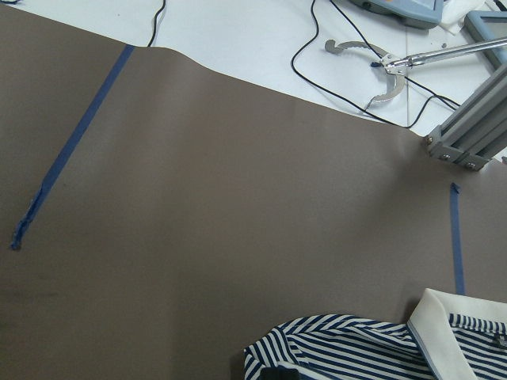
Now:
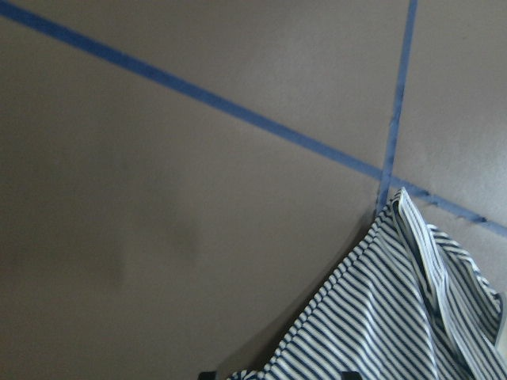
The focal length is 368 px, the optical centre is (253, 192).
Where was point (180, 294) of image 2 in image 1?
out of view
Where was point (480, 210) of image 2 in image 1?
out of view
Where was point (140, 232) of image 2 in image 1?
out of view
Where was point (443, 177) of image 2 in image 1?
out of view
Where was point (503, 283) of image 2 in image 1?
out of view
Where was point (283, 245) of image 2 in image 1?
out of view
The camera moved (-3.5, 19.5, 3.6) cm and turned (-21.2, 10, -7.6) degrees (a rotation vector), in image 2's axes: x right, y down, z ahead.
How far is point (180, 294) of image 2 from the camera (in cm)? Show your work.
Match in image 1: out of view, so can't triangulate
Estimated depth ≈ 23.3 cm
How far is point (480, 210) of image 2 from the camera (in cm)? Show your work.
Match in image 1: out of view, so can't triangulate
Estimated depth ≈ 35.5 cm
